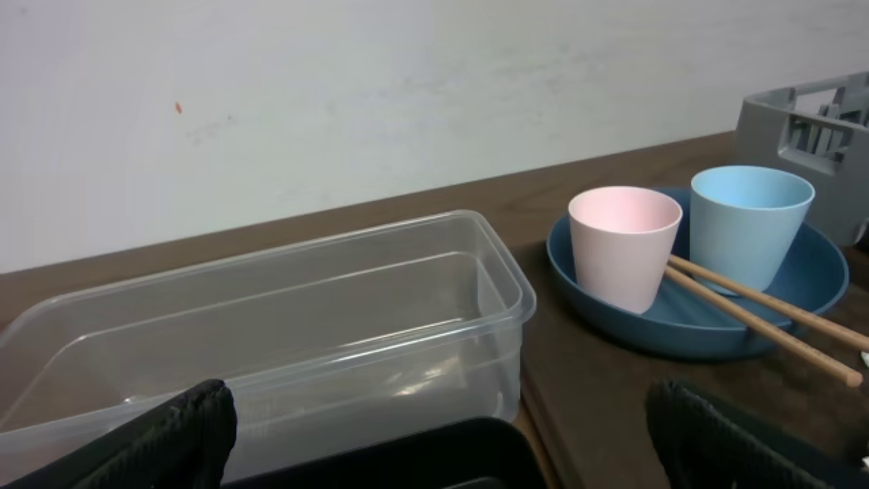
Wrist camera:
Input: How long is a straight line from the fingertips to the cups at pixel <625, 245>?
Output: 9 inches.
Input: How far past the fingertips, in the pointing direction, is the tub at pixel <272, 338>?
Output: 8 inches.
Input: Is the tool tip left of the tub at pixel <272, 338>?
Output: No.
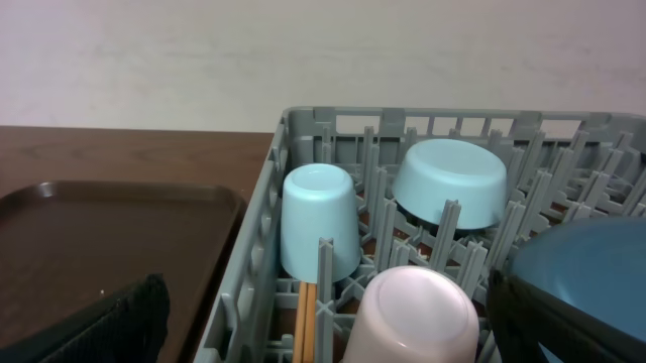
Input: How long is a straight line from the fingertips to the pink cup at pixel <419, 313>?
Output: 3 inches.
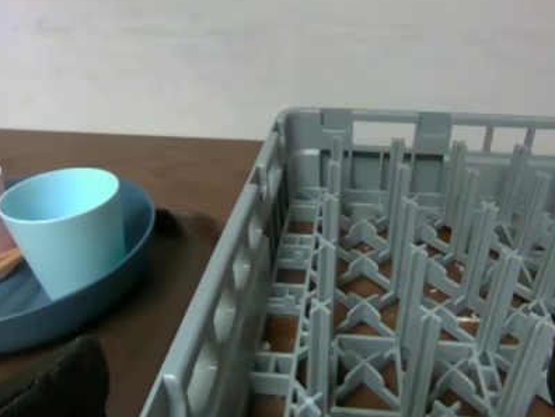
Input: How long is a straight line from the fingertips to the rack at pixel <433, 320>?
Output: 6 inches.
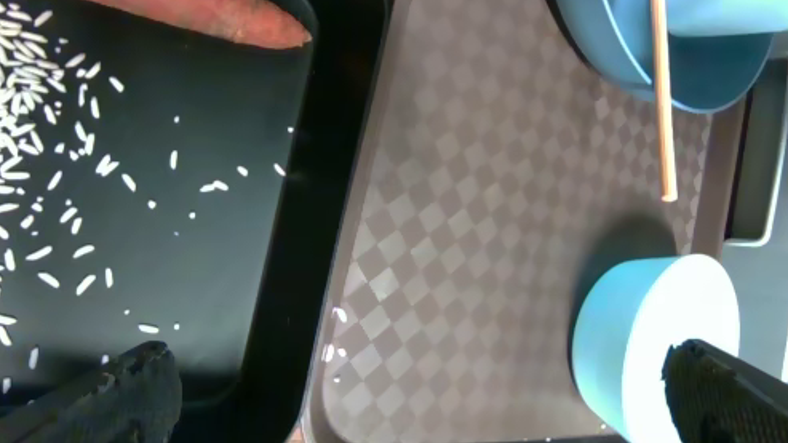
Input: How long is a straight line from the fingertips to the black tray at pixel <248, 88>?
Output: 5 inches.
